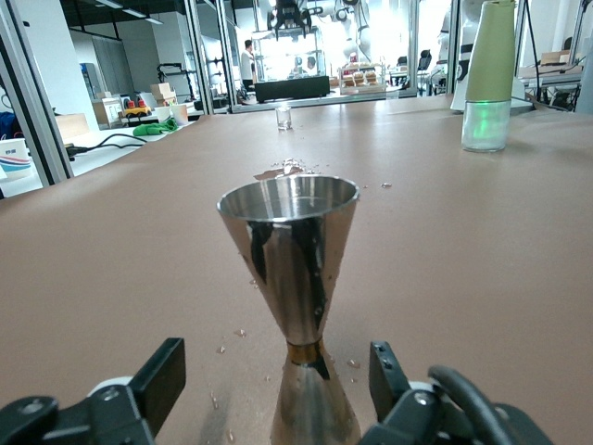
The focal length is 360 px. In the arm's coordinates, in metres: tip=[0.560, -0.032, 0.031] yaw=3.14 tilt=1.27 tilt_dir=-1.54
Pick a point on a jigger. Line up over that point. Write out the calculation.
Jigger: at (292, 269)
Going straight down, the gripper lands at: (276, 362)
Gap right in the image ≈ 0.016 m
Gap up in the image ≈ -0.032 m (as if seen from straight overhead; perspective puts the point's pixel above the landing spot)
Image right, in the arm's axes = (cos(yaw), sin(yaw)) = (cos(3.14), sin(3.14)) = (-1.000, 0.002)
Image up, in the arm's axes = (-sin(yaw), cos(yaw)) = (-0.002, -1.000)
Move = gap right × image right + gap up × image up = 0.016 × (-1.000, 0.002) + (-0.032) × (-0.002, -1.000) = (-0.016, 0.032) m
Goal = tip + move = (0.560, -0.032) + (-0.016, 0.032) = (0.544, 0.000) m
Distance to move = √((-0.016)² + 0.032²) = 0.036 m
Lined up before the move (within 0.02 m)? 0.036 ≥ 0.02, so no
